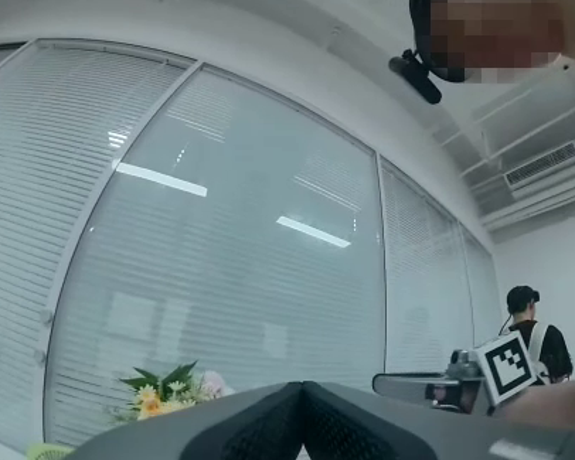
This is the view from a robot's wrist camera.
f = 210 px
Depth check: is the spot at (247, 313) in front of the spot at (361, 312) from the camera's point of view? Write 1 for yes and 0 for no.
1
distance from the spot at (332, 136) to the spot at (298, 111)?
9.0 in
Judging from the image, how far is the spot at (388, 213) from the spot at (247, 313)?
36.3 in
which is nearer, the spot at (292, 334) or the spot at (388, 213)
the spot at (292, 334)
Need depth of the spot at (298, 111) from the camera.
44.4 in
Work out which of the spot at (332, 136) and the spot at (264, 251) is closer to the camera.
the spot at (264, 251)
